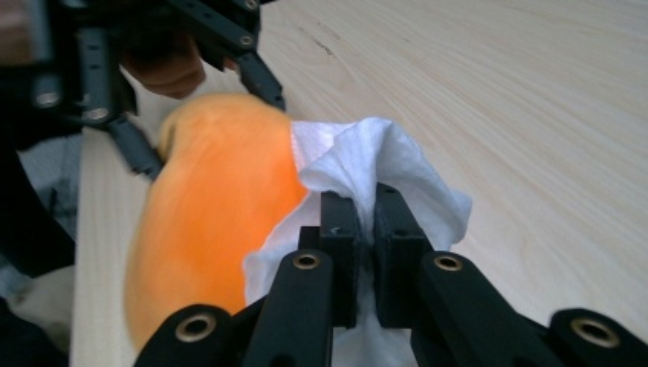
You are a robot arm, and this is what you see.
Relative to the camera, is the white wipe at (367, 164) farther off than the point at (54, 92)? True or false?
False.
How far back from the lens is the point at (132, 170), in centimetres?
About 15 centimetres.
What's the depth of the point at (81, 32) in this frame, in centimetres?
About 16 centimetres.
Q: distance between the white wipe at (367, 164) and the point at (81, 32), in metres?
About 0.16 metres.
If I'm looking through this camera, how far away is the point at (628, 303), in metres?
About 0.16 metres.
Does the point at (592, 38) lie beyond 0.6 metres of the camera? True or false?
False.
